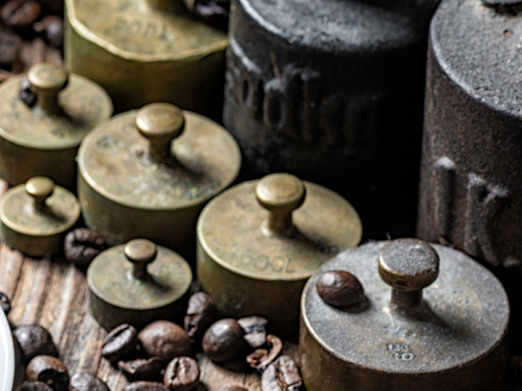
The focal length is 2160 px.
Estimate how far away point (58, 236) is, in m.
0.509
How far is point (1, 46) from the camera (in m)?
0.570
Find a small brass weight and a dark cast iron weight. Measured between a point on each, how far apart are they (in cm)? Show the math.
Small brass weight: pixel (403, 343), depth ≈ 45.1 cm
Dark cast iron weight: pixel (336, 48), depth ≈ 48.4 cm
Difference across the image ≈ 6.5 cm
Depth difference = 48.4 - 45.1 = 3.3 cm
Straight-line distance = √(difference across the image² + depth difference²) = √(6.5² + 3.3²) = 7.3 cm
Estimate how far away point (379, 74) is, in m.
0.487
